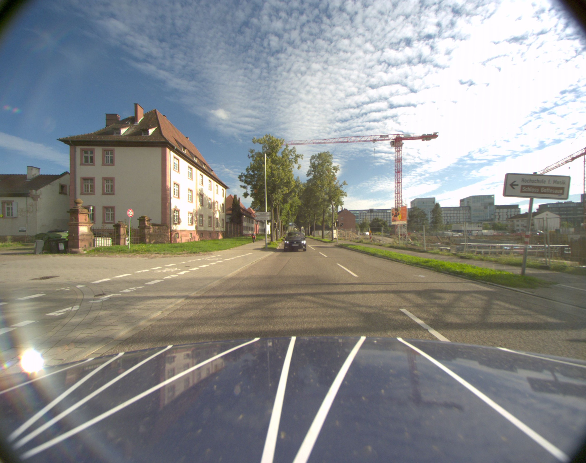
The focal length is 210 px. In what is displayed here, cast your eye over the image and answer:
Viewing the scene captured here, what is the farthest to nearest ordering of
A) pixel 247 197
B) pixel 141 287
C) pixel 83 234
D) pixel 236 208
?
1. pixel 236 208
2. pixel 247 197
3. pixel 83 234
4. pixel 141 287

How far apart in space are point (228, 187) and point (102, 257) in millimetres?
35044

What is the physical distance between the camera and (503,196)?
6.28 meters

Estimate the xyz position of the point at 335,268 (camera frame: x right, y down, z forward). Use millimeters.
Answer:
(1887, 1579, 9345)

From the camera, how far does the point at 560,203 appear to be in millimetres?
6097

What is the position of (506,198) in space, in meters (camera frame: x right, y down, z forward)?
(6.41, -1.07, 6.21)

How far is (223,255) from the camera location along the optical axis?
14.4 metres

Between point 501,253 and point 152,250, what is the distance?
25576 millimetres

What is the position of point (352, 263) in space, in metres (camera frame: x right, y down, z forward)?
(3.08, 1.59, 10.88)

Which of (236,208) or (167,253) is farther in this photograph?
(236,208)

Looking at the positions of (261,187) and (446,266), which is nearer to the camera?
(446,266)

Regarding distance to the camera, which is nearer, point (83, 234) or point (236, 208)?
point (83, 234)

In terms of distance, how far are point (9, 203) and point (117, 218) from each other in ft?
39.6

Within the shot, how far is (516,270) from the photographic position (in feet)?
28.0

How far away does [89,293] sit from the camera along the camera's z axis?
5.56m

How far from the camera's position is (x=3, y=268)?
902 centimetres

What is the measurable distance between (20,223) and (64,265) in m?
24.1

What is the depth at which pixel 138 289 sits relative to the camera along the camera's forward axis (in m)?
5.94

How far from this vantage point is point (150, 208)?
2359 cm

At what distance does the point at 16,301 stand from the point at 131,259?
8.30 m

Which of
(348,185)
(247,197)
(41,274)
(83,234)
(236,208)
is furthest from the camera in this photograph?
(236,208)

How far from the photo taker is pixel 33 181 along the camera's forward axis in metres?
25.5

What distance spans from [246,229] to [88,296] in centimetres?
6410
